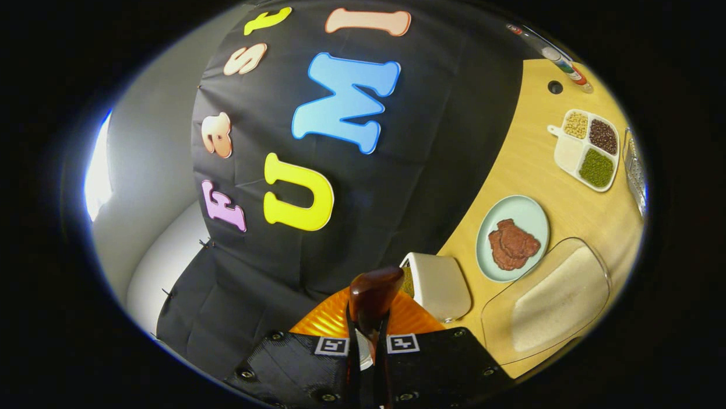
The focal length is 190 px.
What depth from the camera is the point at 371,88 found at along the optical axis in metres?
0.44

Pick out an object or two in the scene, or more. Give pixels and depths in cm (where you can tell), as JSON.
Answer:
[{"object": "divided tray", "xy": [588, 149]}, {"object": "pale green plate", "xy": [534, 213]}, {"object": "toaster", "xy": [440, 284], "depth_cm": 38.2}, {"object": "table", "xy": [534, 161]}, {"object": "bottle", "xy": [551, 51]}, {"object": "spoon handle", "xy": [373, 296], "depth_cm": 8.3}]

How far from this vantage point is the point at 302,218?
0.68 meters

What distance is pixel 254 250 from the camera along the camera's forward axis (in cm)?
81.1

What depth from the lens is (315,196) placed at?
62.5 centimetres

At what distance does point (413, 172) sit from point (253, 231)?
754 mm

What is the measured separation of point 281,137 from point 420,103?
45.4 cm

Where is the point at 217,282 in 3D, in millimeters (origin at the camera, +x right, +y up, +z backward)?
(-936, -558, -819)

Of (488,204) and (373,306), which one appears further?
(488,204)

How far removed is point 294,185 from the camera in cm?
62.5

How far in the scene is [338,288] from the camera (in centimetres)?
82.4

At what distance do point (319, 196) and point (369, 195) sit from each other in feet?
0.56

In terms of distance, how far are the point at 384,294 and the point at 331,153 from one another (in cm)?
53.6

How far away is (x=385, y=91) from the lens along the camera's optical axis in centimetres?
43.7

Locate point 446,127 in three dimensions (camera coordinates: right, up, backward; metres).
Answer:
(0.236, 0.250, -0.457)

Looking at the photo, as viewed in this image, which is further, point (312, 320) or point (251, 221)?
point (251, 221)

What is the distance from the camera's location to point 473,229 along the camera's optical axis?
472 millimetres

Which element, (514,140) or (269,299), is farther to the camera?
(269,299)
